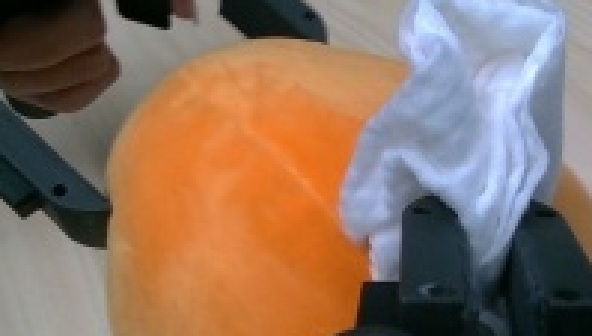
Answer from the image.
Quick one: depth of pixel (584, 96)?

Approximately 26.3 centimetres.

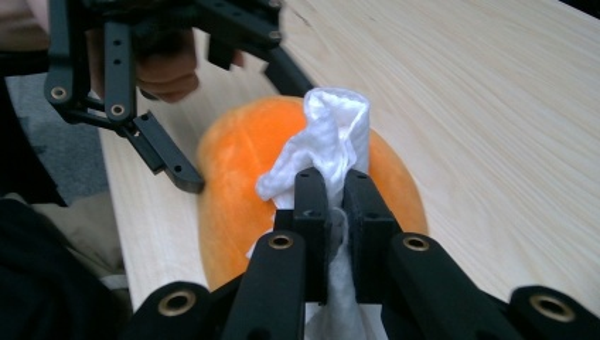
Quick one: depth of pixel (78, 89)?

Approximately 13.2 centimetres.

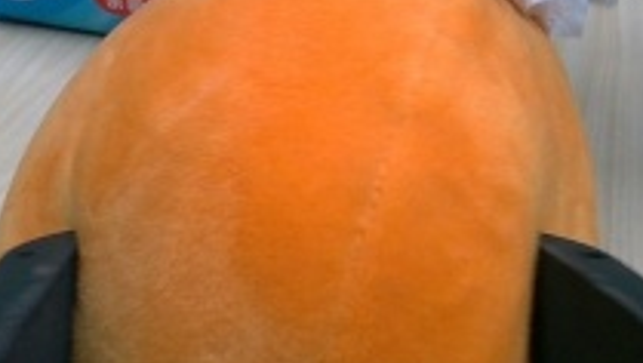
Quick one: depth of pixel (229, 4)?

Approximately 9.2 centimetres.

